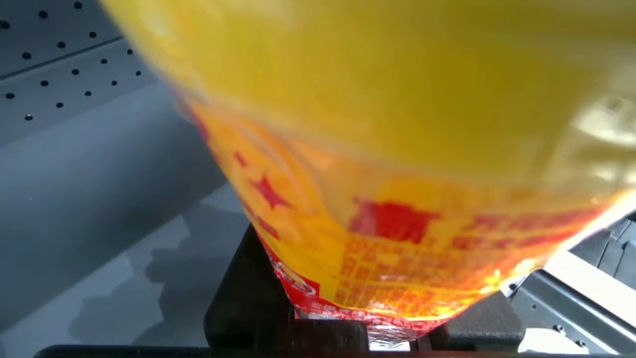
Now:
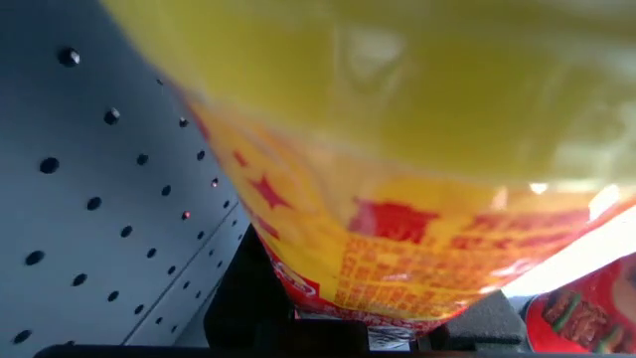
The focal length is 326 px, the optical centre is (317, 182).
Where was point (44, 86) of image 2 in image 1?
out of view
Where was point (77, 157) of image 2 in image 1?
out of view
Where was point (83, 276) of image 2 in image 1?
out of view
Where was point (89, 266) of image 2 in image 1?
out of view
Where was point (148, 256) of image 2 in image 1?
out of view
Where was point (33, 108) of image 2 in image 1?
out of view
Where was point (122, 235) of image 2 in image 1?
out of view
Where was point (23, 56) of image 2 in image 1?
out of view
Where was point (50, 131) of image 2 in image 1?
out of view
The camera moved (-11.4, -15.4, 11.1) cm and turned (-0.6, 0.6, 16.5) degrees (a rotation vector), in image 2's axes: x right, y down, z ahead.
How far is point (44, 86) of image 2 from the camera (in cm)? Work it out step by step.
Match in image 1: out of view, so can't triangulate
Depth by eye ≈ 8.9 cm
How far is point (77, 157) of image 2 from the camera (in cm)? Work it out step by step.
Match in image 1: out of view, so can't triangulate
Depth by eye ≈ 10.6 cm
